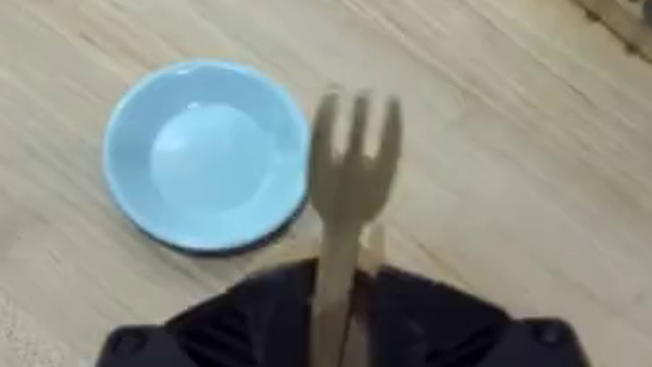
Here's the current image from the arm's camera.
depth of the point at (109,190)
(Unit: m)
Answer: Approximately 0.271 meters
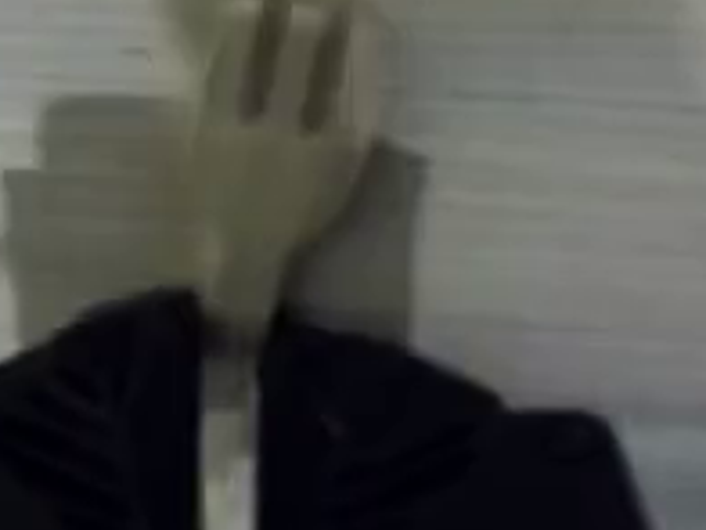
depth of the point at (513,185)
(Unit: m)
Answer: Approximately 0.197 meters
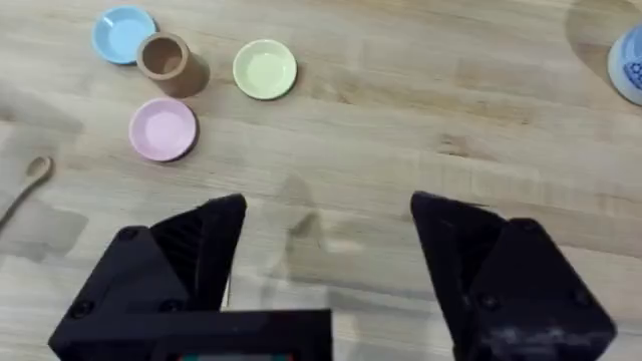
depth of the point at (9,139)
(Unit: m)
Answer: Approximately 0.449 meters
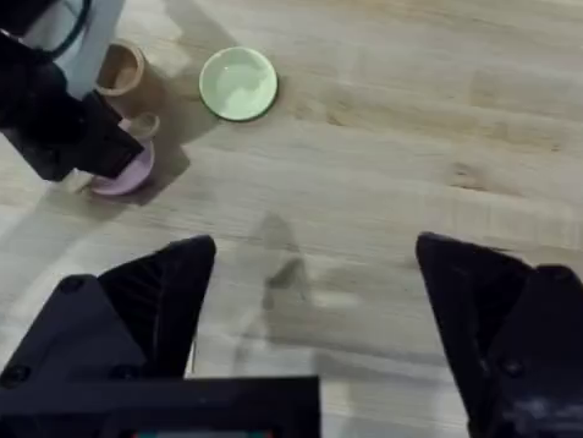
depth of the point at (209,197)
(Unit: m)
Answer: Approximately 0.456 meters
